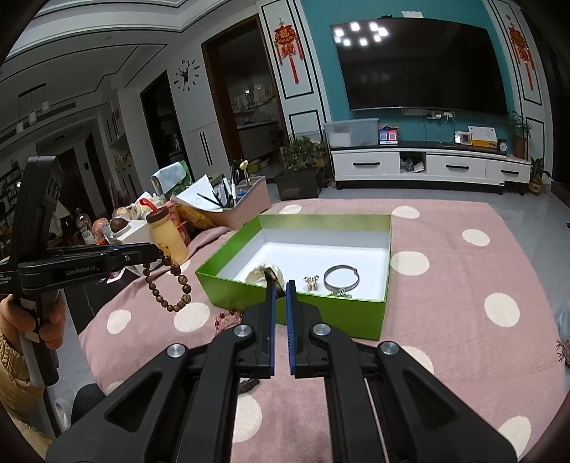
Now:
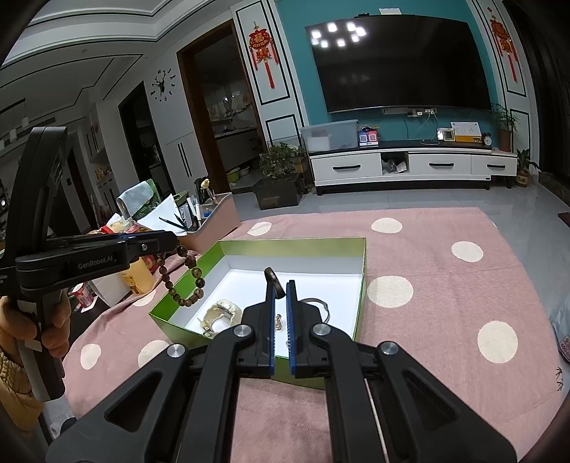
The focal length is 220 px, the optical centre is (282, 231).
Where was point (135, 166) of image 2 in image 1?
[155, 153]
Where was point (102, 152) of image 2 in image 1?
[122, 138]
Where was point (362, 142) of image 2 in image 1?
[382, 141]
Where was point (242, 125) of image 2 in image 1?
[263, 118]
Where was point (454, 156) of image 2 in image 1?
[470, 159]
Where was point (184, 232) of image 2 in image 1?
[220, 209]
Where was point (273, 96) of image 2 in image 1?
[297, 91]
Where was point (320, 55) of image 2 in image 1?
[342, 53]
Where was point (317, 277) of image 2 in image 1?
[347, 249]
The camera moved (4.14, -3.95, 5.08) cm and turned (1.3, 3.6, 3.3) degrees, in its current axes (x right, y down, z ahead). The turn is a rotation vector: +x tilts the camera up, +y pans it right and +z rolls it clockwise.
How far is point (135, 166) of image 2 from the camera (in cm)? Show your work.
In image 1: (155, 153)
Lens distortion: too large to triangulate
Depth ≈ 308.1 cm
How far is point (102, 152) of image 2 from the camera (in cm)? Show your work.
In image 1: (122, 138)
Lens distortion: too large to triangulate
Depth ≈ 262.1 cm
